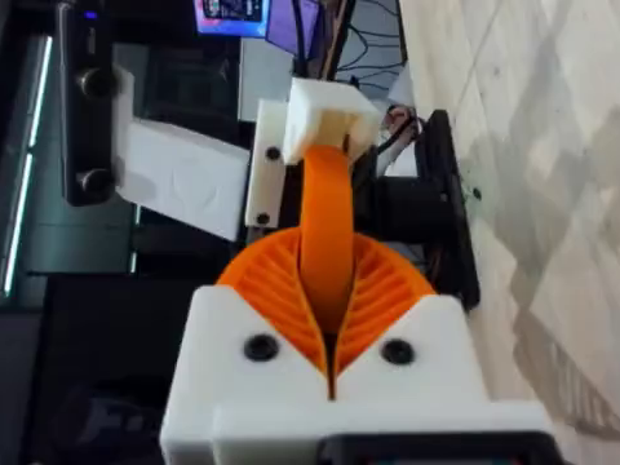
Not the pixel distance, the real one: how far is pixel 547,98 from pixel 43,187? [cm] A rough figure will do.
The distance is about 281 centimeters.

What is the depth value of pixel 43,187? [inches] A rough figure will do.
103 inches.

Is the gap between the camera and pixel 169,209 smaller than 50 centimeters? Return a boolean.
true

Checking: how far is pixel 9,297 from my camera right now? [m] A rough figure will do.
It's roughly 2.40 meters from the lens.

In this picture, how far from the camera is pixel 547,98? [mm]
Its depth is about 309 millimeters.

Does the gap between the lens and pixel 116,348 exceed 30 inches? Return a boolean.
true

